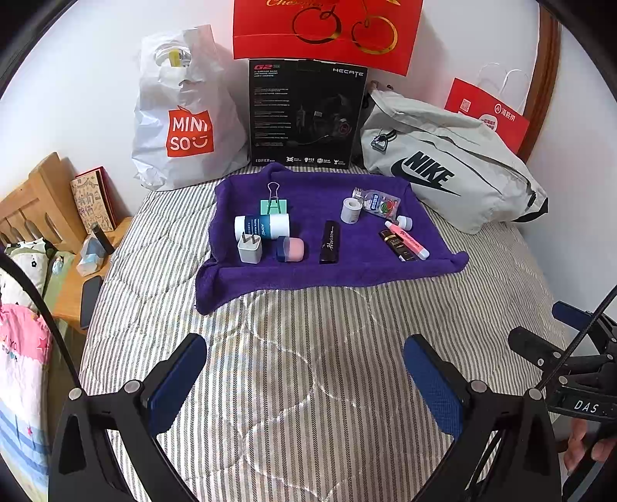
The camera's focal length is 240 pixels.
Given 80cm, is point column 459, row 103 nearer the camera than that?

Yes

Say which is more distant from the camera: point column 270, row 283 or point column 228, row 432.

Point column 270, row 283

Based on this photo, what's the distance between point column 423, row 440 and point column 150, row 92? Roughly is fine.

Roughly 59cm

